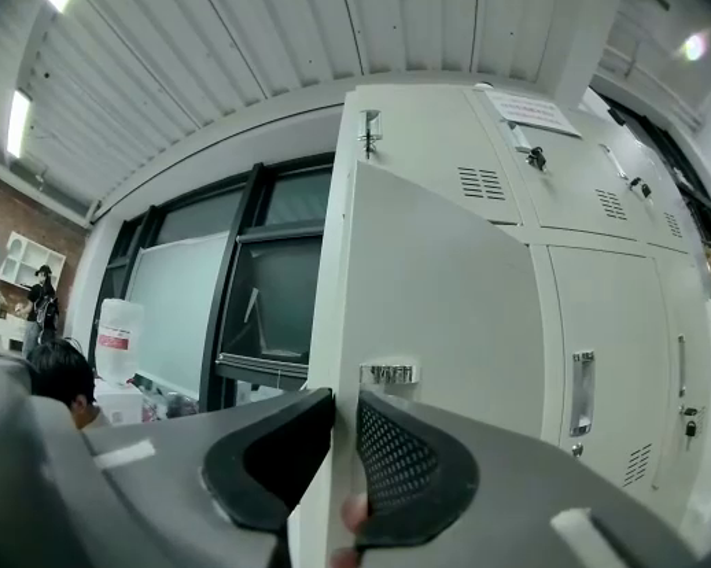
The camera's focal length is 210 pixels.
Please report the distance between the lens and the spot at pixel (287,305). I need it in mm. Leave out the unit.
1217

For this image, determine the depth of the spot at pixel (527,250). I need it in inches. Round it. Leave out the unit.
9

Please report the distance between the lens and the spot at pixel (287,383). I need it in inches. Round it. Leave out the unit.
36

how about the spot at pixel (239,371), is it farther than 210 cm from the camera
No.

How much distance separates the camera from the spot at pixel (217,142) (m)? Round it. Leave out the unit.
1.33

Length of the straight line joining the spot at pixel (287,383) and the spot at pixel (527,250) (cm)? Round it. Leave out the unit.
103

